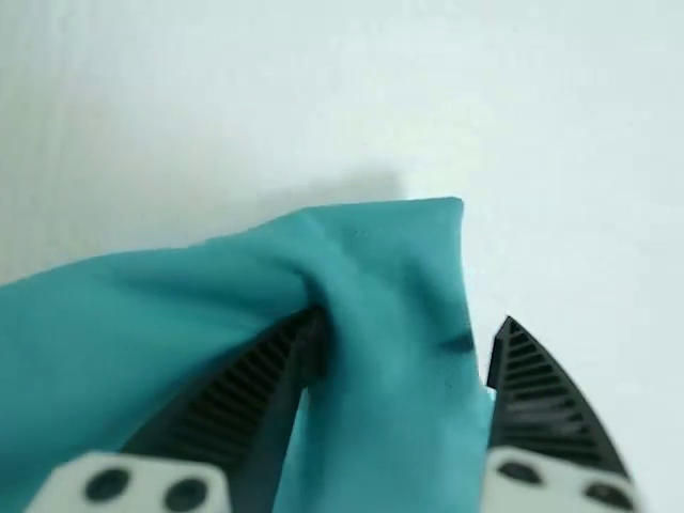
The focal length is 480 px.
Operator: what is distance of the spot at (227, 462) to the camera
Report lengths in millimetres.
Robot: approx. 81 millimetres
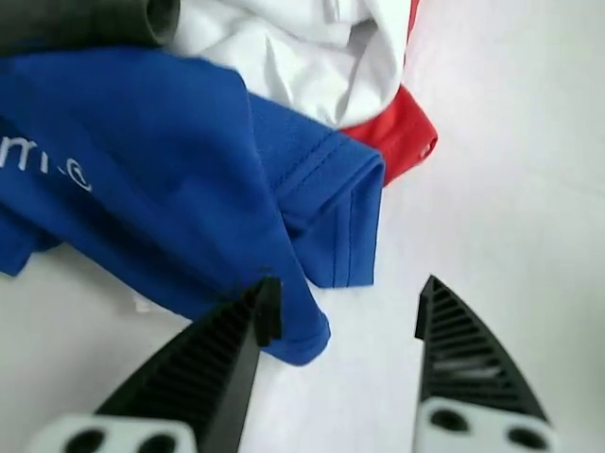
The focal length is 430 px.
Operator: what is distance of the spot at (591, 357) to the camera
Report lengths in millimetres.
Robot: approx. 178 millimetres
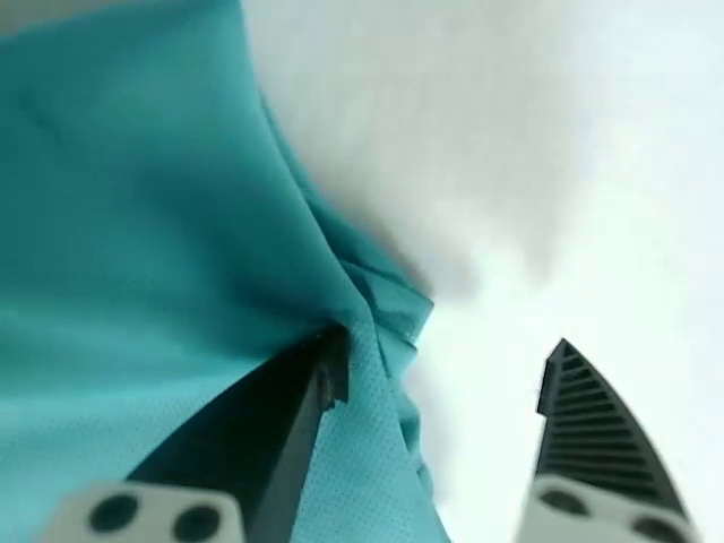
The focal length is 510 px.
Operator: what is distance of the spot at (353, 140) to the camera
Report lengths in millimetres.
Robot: approx. 115 millimetres
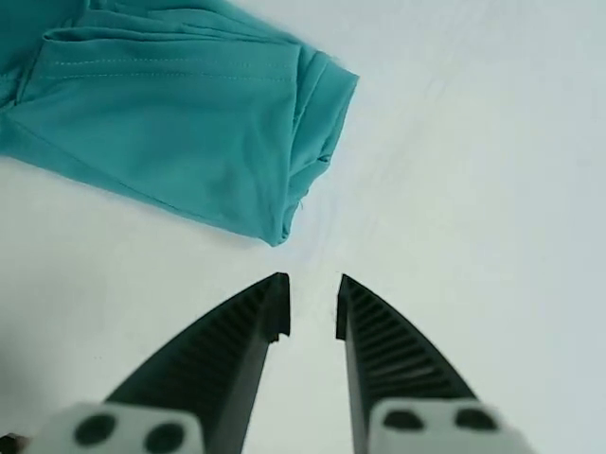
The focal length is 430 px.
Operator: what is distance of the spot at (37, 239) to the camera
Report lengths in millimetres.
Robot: approx. 216 millimetres
